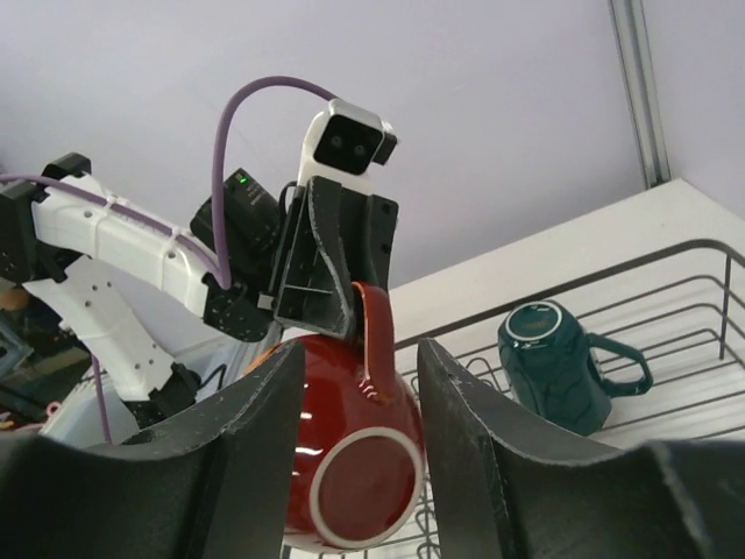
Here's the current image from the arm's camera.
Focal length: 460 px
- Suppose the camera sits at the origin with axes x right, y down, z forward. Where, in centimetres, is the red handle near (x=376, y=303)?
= 0.2, 1.1, 24.2
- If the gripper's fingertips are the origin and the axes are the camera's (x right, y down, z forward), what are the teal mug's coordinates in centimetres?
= 14.5, 3.4, 21.8
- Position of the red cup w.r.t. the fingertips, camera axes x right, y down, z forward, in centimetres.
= -0.3, 6.1, 4.9
